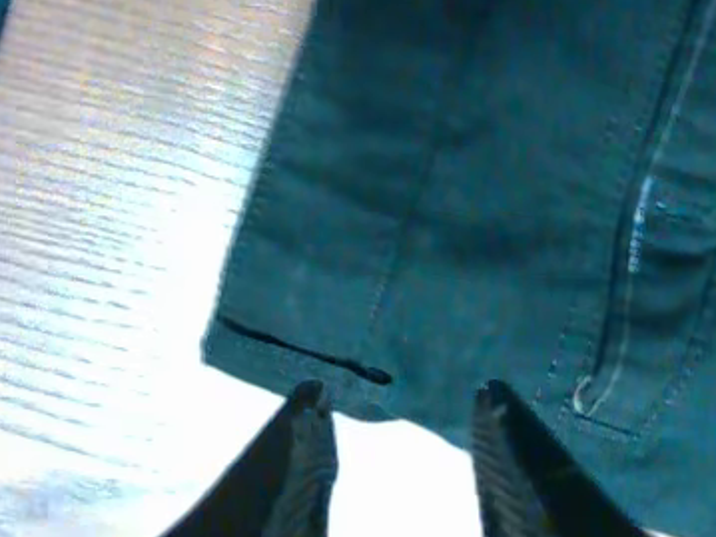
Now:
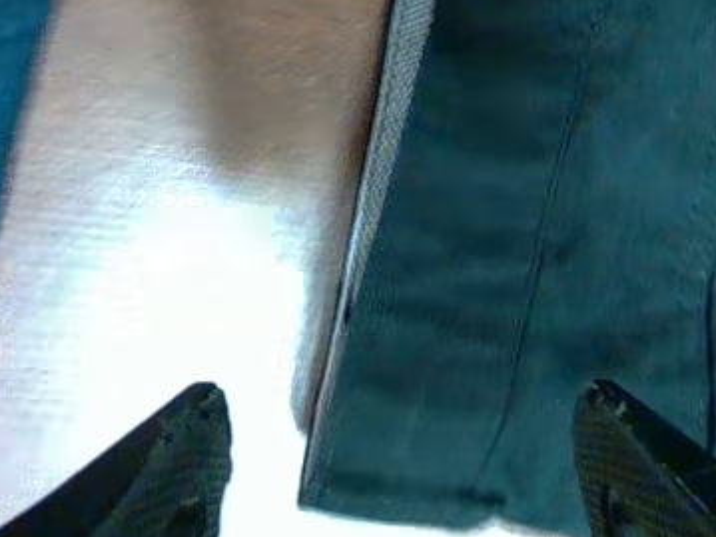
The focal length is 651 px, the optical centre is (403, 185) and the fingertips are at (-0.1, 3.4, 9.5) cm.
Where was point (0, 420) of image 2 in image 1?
out of view
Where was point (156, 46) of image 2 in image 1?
out of view
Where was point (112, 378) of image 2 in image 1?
[73, 221]
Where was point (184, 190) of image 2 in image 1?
[147, 59]
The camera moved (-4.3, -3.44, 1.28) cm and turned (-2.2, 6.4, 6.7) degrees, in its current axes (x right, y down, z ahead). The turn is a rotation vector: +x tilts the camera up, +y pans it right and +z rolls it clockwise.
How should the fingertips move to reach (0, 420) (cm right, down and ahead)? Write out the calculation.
Match in image 1: out of view, so can't triangulate
Depth by eye ~ 16.7 cm
Right of the camera ~ -10.5 cm
Down from the camera ~ 6.1 cm
From the fingertips = (right, down, depth) - fingertips = (-10.5, 6.1, 16.7) - (-0.1, 3.4, 9.5) = (-10.4, 2.7, 7.2) cm
If I closed now, would that point be between the fingertips? no
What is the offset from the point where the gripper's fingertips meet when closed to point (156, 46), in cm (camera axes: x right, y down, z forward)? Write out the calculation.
Match in image 1: out of view, so can't triangulate
Depth by eye ~ 15.2 cm
Right of the camera = (x - centre x) * depth / focal length = (156 - 403) * 15.2 / 651 = -5.8 cm
Down from the camera = (y - centre y) * depth / focal length = (46 - 185) * 15.2 / 651 = -3.2 cm
From the fingertips = (right, down, depth) - fingertips = (-5.8, -3.2, 15.2) - (-0.1, 3.4, 9.5) = (-5.7, -6.6, 5.7) cm
If I closed now, would that point be between the fingertips? no
